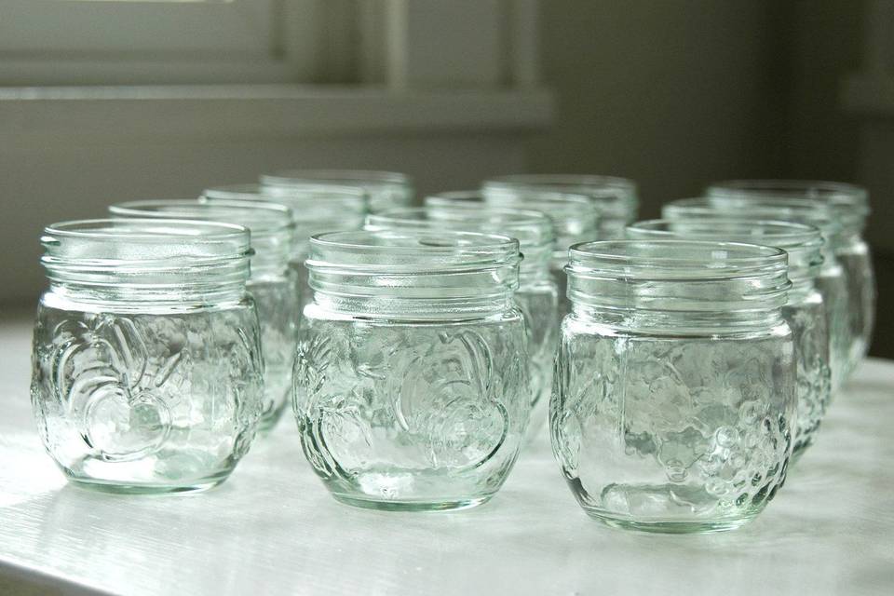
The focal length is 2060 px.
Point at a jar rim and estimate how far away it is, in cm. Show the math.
Location: (672, 263)
Edge pixels: (570, 257), (786, 259)
Apparent size = sqrt((786 - 570)**2 + (259 - 257)**2) = 216 px
Actual size ~ 6.8 cm
Distance from the camera = focal length * actual size / apparent size = 2060 * 6.8 / 216 = 64.9 cm
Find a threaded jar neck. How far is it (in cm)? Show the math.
Location: (677, 285)
Edge pixels: (569, 281), (789, 287)
Apparent size = sqrt((789 - 569)**2 + (287 - 281)**2) = 220 px
Actual size ~ 6.8 cm
Distance from the camera = focal length * actual size / apparent size = 2060 * 6.8 / 220 = 63.7 cm
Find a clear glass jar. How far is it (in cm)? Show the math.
Location: (675, 383)
Edge pixels: (670, 531), (678, 240)
Apparent size = sqrt((678 - 670)**2 + (531 - 240)**2) = 291 px
Actual size ~ 9.0 cm
Distance from the camera = focal length * actual size / apparent size = 2060 * 9.0 / 291 = 63.7 cm
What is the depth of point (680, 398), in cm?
63.4
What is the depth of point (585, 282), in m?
0.65
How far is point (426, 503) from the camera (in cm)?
66.5
